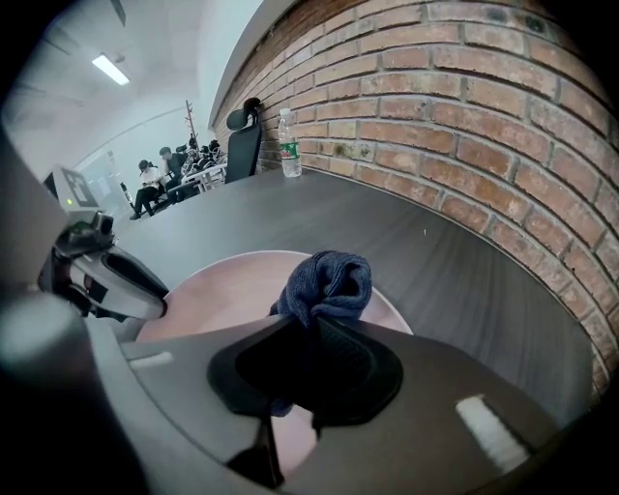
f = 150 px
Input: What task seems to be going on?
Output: Handling a cloth at a plate
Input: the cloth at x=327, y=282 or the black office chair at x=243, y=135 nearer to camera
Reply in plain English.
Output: Between the cloth at x=327, y=282 and the black office chair at x=243, y=135, the one closer to the camera is the cloth.
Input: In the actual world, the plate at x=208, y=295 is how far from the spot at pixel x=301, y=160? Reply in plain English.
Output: The Euclidean distance from the plate at x=208, y=295 to the spot at pixel x=301, y=160 measures 0.629 m.
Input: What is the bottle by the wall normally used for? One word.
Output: Drinking
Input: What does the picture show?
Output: A robot gripper holds a dark blue cloth over a pink plate on a dark table beside a brick wall, with people sitting in the background.
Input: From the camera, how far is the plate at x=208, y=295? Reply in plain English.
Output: The plate at x=208, y=295 sits 0.141 m from the camera.
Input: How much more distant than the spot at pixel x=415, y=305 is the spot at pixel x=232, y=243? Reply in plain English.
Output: The depth of the spot at pixel x=232, y=243 minus the depth of the spot at pixel x=415, y=305 comes out to 0.105 m.
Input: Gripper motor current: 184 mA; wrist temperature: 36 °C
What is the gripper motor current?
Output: The gripper motor current is 184 mA.
